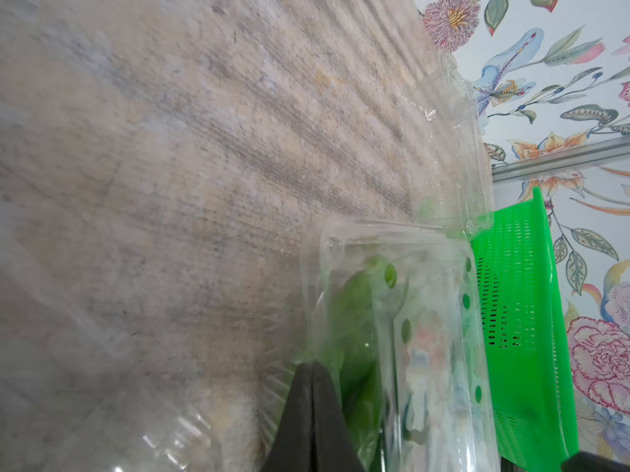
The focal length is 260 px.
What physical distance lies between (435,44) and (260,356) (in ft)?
1.667

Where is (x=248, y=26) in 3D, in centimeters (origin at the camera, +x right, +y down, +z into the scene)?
(-3.9, -11.5, 15.1)

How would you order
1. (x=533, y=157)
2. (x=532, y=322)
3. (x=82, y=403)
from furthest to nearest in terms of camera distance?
(x=533, y=157)
(x=532, y=322)
(x=82, y=403)

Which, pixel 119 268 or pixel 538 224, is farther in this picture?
pixel 538 224

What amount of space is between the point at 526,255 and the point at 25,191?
0.458 meters

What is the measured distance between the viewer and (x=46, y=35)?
0.088m

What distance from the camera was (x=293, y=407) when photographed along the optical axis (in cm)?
7.3

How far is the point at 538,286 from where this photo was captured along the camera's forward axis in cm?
31.0

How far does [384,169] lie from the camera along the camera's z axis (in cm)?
25.4

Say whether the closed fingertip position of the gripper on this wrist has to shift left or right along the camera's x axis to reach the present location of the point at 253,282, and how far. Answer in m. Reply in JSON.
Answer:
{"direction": "left", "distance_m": 0.031}

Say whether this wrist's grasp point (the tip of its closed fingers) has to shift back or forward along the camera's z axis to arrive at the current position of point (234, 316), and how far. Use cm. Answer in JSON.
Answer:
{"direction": "forward", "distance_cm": 3.2}

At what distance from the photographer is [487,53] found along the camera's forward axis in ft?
1.417

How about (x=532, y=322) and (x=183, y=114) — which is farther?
(x=532, y=322)

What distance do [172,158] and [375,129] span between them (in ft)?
0.631

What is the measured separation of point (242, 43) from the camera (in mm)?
147

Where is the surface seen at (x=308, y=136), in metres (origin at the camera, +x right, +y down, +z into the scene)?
(-0.005, -0.064, 0.180)

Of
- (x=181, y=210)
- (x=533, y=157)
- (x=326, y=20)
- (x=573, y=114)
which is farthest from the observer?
(x=533, y=157)

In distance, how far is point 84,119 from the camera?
0.093m

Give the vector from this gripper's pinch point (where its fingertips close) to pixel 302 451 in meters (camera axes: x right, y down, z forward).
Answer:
(-0.002, -0.003, -0.035)

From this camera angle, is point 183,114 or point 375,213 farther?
point 375,213

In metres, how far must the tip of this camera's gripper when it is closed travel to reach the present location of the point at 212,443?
0.060

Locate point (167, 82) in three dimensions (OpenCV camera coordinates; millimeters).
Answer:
(-65, -64, 115)

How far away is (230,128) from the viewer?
13.6 cm

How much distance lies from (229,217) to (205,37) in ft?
0.282

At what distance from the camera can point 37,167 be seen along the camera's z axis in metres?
0.084

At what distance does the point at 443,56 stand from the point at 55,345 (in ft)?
1.568
